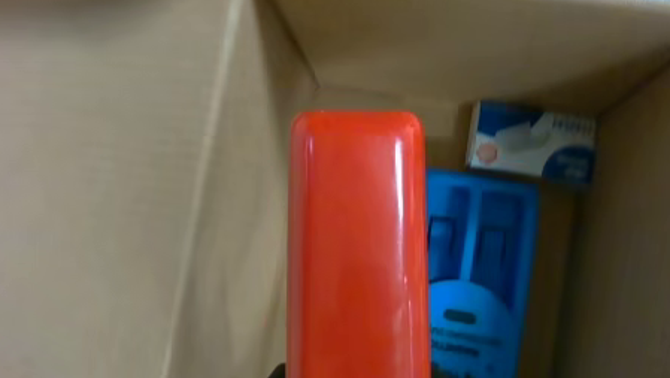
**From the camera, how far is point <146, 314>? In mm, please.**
Estimated at 138 millimetres.

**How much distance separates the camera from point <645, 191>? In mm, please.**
The depth is 152 millimetres.

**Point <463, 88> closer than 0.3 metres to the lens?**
Yes

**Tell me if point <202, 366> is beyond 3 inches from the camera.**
Yes

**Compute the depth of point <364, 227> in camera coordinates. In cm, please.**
I'd estimate 7.2 centimetres.

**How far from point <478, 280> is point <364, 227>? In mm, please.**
140 millimetres

